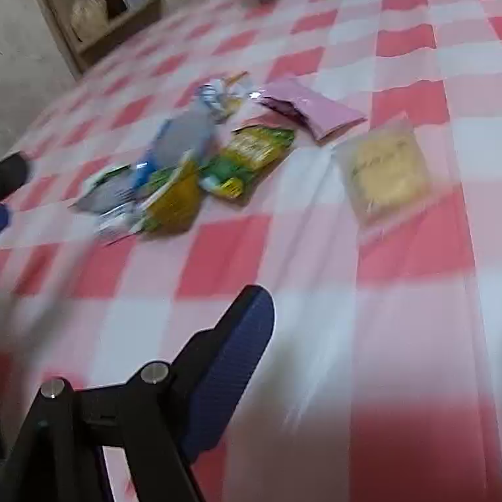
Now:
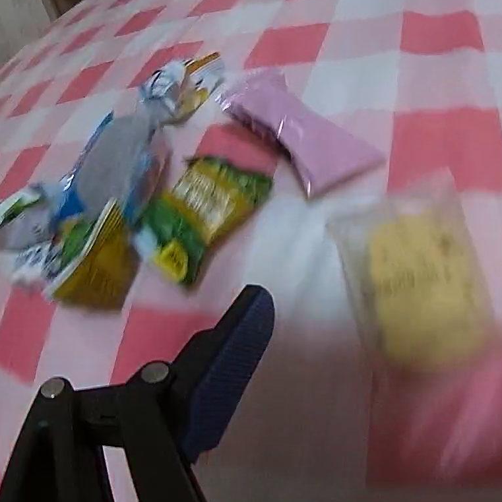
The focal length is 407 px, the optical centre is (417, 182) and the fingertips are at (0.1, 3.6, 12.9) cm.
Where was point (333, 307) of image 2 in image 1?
[336, 198]
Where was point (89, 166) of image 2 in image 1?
[163, 144]
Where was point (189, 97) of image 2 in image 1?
[229, 104]
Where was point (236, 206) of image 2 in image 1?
[273, 148]
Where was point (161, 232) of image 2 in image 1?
[221, 174]
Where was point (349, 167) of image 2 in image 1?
[345, 120]
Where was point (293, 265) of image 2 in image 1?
[308, 185]
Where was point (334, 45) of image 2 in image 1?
[330, 60]
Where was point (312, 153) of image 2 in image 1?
[319, 114]
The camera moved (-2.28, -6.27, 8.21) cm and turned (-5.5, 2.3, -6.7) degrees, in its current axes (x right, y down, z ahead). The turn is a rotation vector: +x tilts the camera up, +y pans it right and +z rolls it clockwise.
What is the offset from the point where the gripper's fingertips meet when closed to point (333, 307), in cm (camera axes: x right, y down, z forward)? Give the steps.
In image 1: (336, 198)
Lens distortion: small
Without the rotation = (336, 198) rotated by (5.5, -2.3, 6.7) degrees = (320, 148)
Parallax in y = 148 − 307 = -159 px
Pixels from centre = 148 − 182 = -34 px
Depth = (focal length × move down − pixels from centre × move ahead) ÷ parallax = (407 × (-6.27) − (-34) × 8.21) ÷ (-159) = (-2551.89 − (-279.14)) ÷ (-159) = -2272.75 ÷ (-159) = 14.3 cm
Right of the camera ≈ -3.1 cm
Down from the camera ≈ 4.6 cm
Offset = (right, down, depth) − fingertips = (-3.1, 4.6, 14.3) − (0.1, 3.6, 12.9) = (-3.2, 1.0, 1.4) cm
Between the fingers? maybe
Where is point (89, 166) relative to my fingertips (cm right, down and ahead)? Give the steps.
In image 1: (163, 144)
Lens distortion: too large to triangulate
Depth by eye ≈ 14.8 cm
Right of the camera ≈ -15.8 cm
Down from the camera ≈ -0.7 cm
Offset = (right, down, depth) − fingertips = (-15.8, -0.7, 14.8) − (0.1, 3.6, 12.9) = (-15.9, -4.3, 1.9) cm
Between the fingers? no
